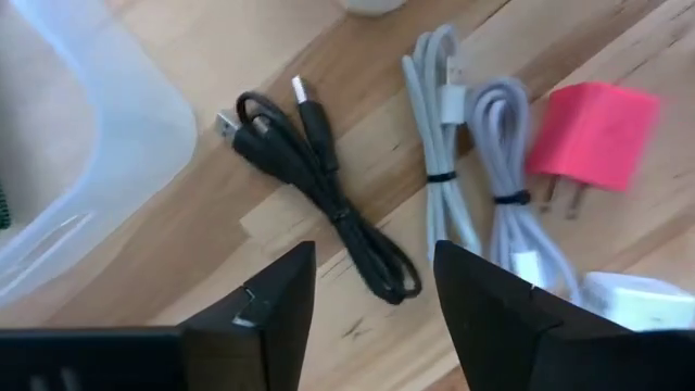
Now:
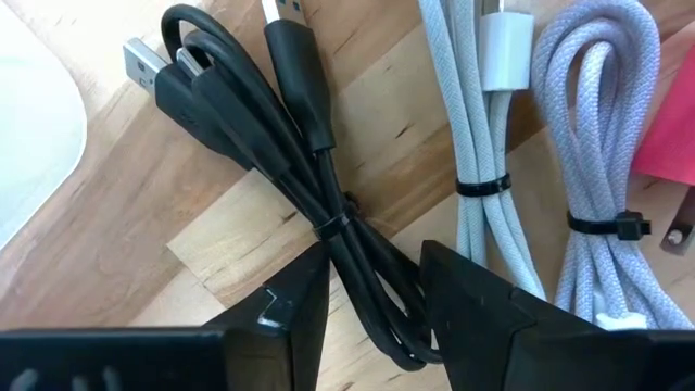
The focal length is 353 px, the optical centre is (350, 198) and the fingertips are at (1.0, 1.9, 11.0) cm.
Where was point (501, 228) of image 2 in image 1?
[452, 203]
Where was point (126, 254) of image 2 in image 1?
[212, 224]
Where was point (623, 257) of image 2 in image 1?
[521, 217]
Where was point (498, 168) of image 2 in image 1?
[450, 166]
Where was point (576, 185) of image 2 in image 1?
[494, 177]
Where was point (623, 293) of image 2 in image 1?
[524, 239]
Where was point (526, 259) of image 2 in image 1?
[468, 223]
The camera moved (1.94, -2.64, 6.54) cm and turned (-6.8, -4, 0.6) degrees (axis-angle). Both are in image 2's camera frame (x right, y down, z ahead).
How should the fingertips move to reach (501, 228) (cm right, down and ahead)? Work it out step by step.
Same point in image 1: (452, 203)
Lens distortion: small
Corrected for the turn = (452, 203) rotated by (6.8, 4, -0.6) degrees = (480, 159)
Disparity in y = 159 − 228 = -69 px
Pixels from centre = 159 − 198 = -39 px
Depth = (focal length × move down − pixels from centre × move ahead) / disparity = (353 × (-2.64) − (-39) × 6.54) / (-69) = (-931.92 − (-255.06)) / (-69) = -676.86 / (-69) = 9.8 cm
Right of the camera = (x − centre x) × depth / focal length = (501 − 350) × 9.8 / 353 = 4.2 cm
Down from the camera = (y − centre y) × depth / focal length = (228 − 198) × 9.8 / 353 = 0.8 cm
Offset = (right, down, depth) − fingertips = (4.2, 0.8, 9.8) − (1.0, 1.9, 11.0) = (3.2, -1.1, -1.2) cm
Would the fingertips close on that exact spot? maybe
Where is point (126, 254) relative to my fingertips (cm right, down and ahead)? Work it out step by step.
Same point in image 1: (212, 224)
Lens distortion: small
Corrected for the turn = (212, 224) rotated by (6.8, 4, -0.6) degrees = (240, 183)
Disparity in x = 240 − 126 = 114 px
Pixels from centre = 240 − 350 = -110 px
Depth = (focal length × move right − pixels from centre × move ahead) / disparity = (353 × 1.94 − (-110) × 6.54) / 114 = (684.82 − (-719.4)) / 114 = 1404.22 / 114 = 12.3 cm
Right of the camera = (x − centre x) × depth / focal length = (126 − 350) × 12.3 / 353 = -7.8 cm
Down from the camera = (y − centre y) × depth / focal length = (254 − 198) × 12.3 / 353 = 2.0 cm
Offset = (right, down, depth) − fingertips = (-7.8, 2.0, 12.3) − (1.0, 1.9, 11.0) = (-8.8, 0.1, 1.3) cm
Would the fingertips close on that exact spot? no
